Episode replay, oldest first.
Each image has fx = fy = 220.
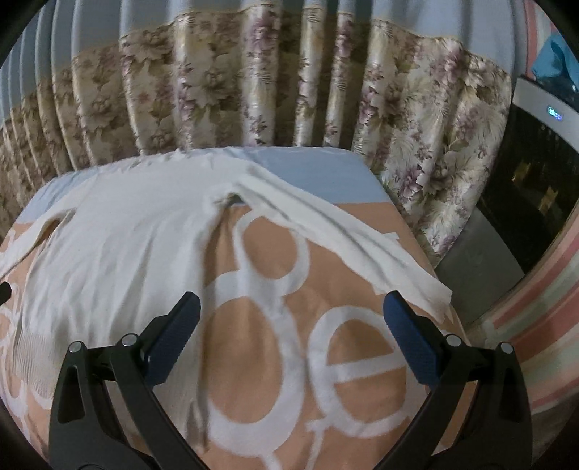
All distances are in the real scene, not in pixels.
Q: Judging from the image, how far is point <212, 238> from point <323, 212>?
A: 17.0 centimeters
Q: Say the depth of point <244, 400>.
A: 15.5 centimeters
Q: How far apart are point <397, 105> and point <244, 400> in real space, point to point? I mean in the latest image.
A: 80.3 centimeters
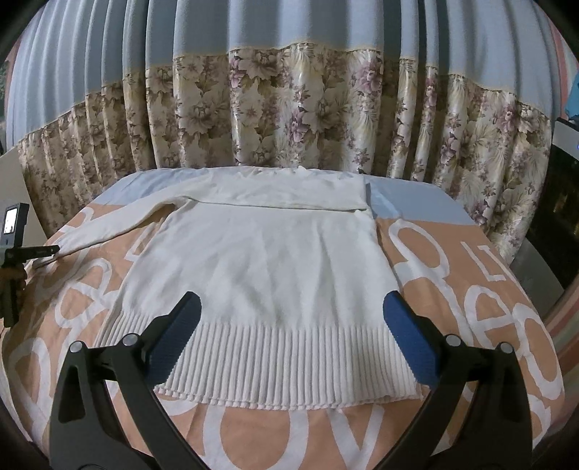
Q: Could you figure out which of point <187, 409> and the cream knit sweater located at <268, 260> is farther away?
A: The cream knit sweater located at <268, 260>
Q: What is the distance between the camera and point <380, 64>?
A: 51.2 centimeters
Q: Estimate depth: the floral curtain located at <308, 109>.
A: 62.9 centimeters
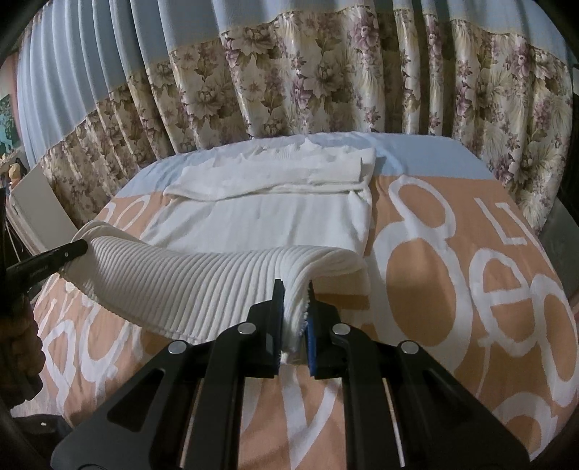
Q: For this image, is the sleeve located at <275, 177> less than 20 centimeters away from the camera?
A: No
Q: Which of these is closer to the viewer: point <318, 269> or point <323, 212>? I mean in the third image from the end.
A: Point <318, 269>
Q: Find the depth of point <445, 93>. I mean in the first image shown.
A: 40.5 centimeters
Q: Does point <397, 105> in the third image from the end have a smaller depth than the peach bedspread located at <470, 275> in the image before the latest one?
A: No
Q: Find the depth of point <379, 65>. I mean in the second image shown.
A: 51.2 centimeters
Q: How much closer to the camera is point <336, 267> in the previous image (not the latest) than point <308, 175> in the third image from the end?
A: 13.9 centimeters
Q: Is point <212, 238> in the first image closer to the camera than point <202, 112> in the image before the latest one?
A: Yes
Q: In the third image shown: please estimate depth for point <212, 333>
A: 10.9 centimeters
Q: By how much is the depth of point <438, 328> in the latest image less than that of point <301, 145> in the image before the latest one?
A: 53.2 centimeters
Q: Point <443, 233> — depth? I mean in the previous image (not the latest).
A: 37.5 centimeters
